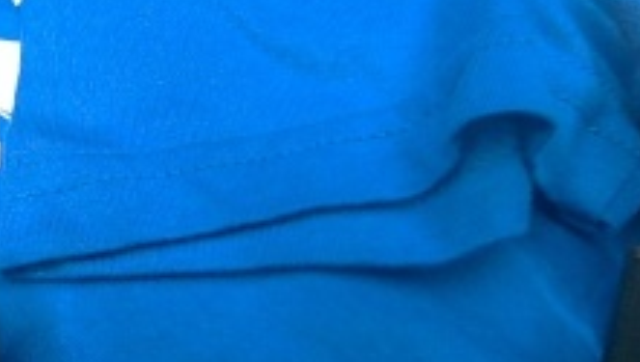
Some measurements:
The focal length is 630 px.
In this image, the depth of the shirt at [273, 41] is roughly 0.105 m.
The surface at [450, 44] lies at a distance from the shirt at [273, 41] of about 0.028 m.
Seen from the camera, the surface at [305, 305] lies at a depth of 0.085 m.
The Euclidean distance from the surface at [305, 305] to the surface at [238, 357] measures 0.011 m.
